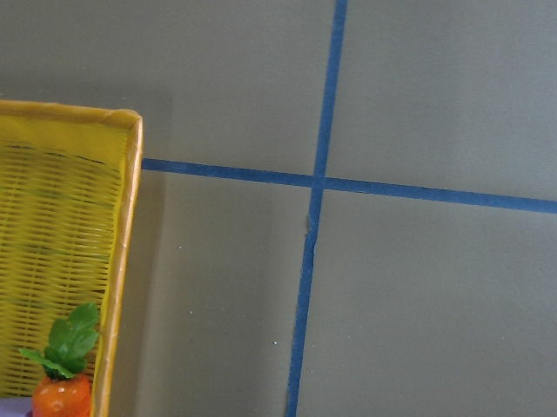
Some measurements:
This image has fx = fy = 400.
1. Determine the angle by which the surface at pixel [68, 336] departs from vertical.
approximately 64 degrees
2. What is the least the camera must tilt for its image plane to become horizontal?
approximately 5 degrees
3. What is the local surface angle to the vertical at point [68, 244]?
approximately 86 degrees
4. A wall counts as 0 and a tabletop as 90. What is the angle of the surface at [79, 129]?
approximately 23 degrees
